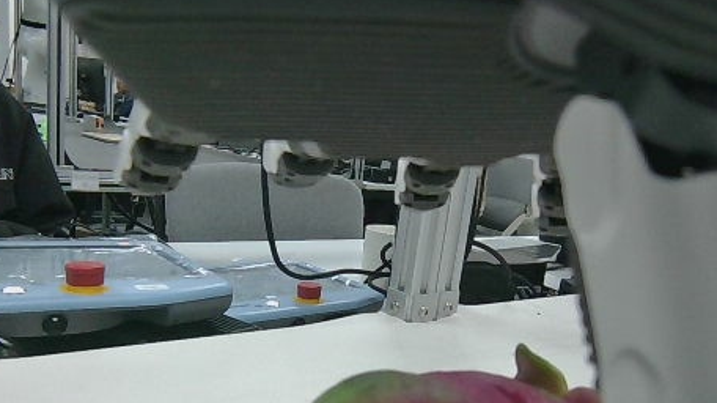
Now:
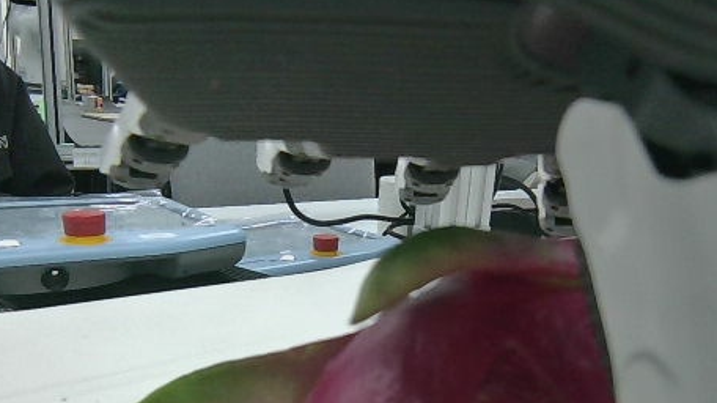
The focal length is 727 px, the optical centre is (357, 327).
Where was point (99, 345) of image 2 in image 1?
[94, 396]
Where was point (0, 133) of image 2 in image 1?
[7, 166]
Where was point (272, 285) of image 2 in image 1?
[254, 339]
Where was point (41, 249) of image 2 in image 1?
[43, 297]
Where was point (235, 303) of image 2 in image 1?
[219, 357]
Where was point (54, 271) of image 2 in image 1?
[54, 318]
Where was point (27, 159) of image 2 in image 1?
[30, 191]
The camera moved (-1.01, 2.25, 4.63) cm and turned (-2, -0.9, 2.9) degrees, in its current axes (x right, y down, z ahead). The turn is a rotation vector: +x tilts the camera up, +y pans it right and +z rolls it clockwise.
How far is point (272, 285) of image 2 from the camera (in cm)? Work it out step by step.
Match in image 1: (254, 339)
Lens distortion: small
Corrected for the turn = (254, 339) rotated by (2, 0.9, -2.9) degrees = (266, 319)
Parallax in y = 319 - 285 = 34 px
Pixels from centre = 319 - 327 = -8 px
Depth = (focal length · move down - pixels from centre · move ahead) / parallax = (727 · 2.25 - (-8) · 4.63) / 34 = (1635.75 - (-37.04)) / 34 = 1672.79 / 34 = 49.2 cm
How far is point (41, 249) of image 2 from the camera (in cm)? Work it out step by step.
Match in image 1: (43, 297)
Lens distortion: small
Corrected for the turn = (43, 297) rotated by (2, 0.9, -2.9) degrees = (54, 287)
Parallax in y = 287 - 249 = 38 px
Pixels from centre = 287 - 327 = -40 px
Depth = (focal length · move down - pixels from centre · move ahead) / parallax = (727 · 2.25 - (-40) · 4.63) / 38 = (1635.75 - (-185.2)) / 38 = 1820.95 / 38 = 47.9 cm
